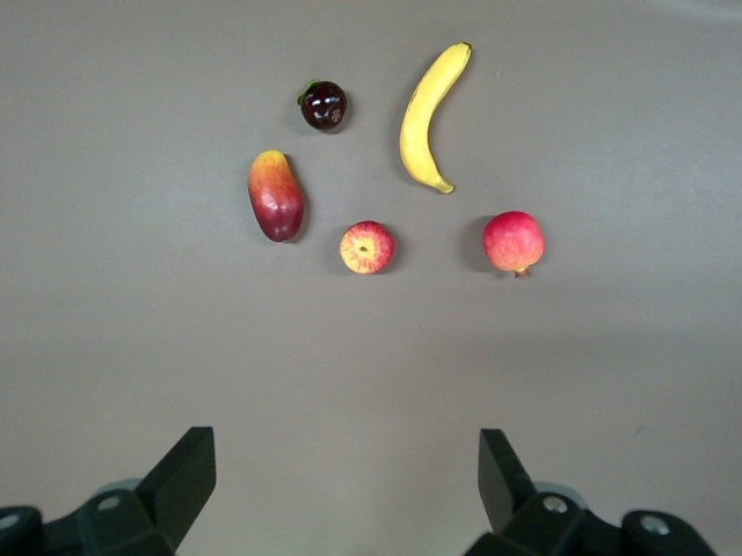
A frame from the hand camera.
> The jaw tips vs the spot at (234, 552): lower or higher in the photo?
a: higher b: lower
a
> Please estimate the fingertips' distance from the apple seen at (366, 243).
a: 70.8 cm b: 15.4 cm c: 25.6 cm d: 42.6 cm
d
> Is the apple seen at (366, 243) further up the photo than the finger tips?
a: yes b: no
a
